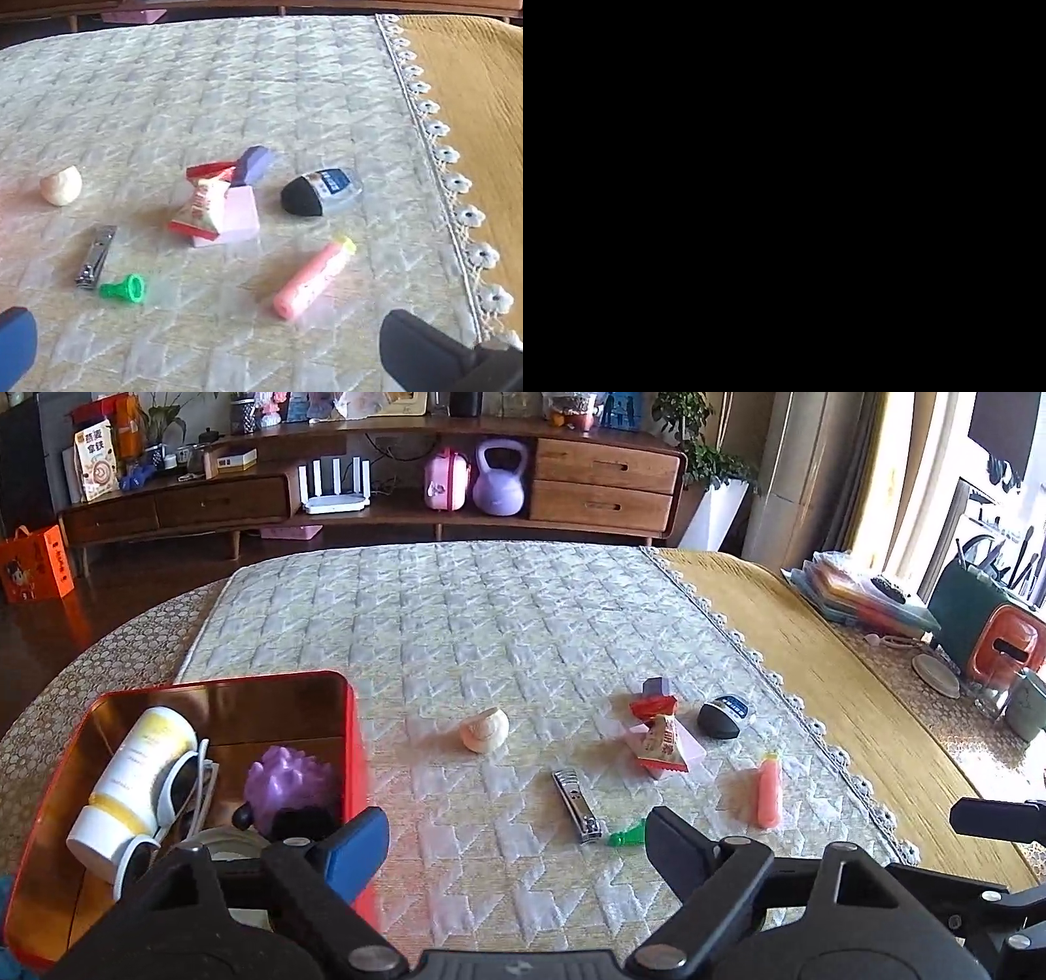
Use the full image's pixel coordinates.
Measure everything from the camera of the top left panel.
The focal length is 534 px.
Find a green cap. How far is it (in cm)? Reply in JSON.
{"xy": [125, 287], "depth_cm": 29.5}
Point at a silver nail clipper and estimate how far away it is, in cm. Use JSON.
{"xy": [96, 256], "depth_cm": 33.1}
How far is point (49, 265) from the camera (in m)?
0.333
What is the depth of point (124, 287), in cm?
29.5
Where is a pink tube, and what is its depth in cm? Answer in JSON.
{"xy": [312, 279], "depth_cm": 27.8}
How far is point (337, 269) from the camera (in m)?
0.286
